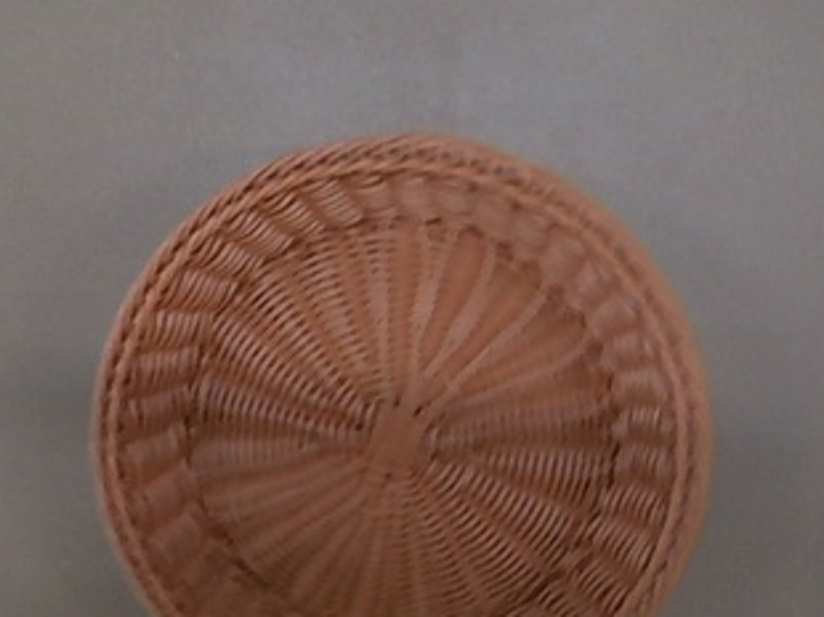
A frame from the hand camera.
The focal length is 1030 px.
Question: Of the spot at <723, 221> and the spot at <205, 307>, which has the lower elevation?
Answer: The spot at <723, 221>.

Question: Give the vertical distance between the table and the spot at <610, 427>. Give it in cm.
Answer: 1.6 centimetres.

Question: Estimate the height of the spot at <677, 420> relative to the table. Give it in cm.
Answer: 5.7 centimetres.

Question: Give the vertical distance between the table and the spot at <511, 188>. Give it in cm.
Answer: 5.9 centimetres.

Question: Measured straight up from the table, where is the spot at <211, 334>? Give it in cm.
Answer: 1.7 centimetres.

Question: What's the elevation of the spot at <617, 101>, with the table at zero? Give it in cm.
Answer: 0.0 centimetres.

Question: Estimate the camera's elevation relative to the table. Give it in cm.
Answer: 53.7 centimetres.

